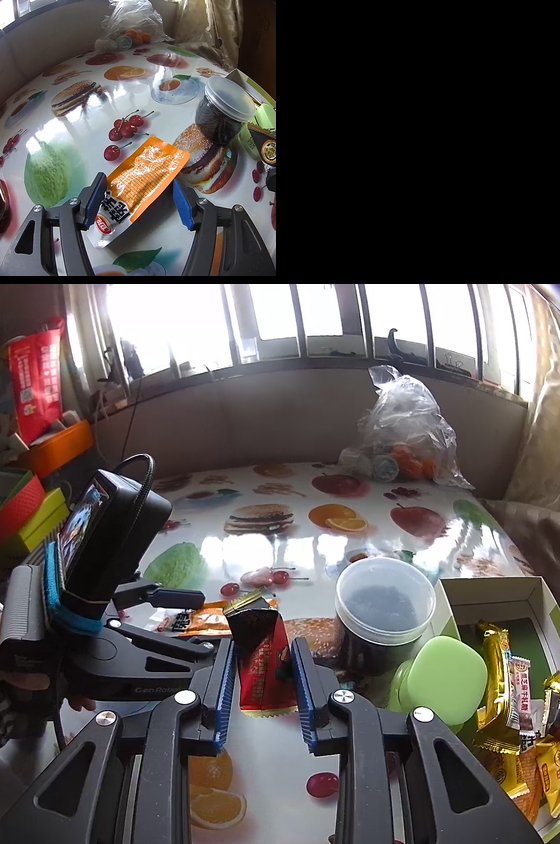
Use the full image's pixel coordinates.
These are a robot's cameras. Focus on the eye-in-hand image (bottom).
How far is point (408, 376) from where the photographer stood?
30.7cm

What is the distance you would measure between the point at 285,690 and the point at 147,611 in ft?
0.661

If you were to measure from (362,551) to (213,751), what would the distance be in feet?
0.851

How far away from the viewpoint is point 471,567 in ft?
0.822

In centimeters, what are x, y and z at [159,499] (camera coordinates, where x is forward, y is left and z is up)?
(10.5, 5.2, 2.9)

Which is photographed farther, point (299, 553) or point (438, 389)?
point (438, 389)

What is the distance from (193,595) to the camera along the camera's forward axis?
0.228m

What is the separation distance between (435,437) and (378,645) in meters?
0.361

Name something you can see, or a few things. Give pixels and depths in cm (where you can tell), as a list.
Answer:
- orange packet (210,620): 21.5 cm
- green-lidded container (442,676): 11.0 cm
- red-and-black snack packet (261,663): 10.4 cm
- white box (490,586)

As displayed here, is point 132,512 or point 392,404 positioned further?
point 392,404

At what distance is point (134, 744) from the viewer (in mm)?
56

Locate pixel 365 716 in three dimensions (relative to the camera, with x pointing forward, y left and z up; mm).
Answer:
(67, -26, -45)

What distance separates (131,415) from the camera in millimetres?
482

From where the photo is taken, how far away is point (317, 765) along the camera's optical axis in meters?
0.133

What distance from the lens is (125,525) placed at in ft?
0.308

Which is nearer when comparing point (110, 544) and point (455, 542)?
point (110, 544)

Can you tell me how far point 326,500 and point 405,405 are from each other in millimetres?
210

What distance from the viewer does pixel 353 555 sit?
11.18 inches
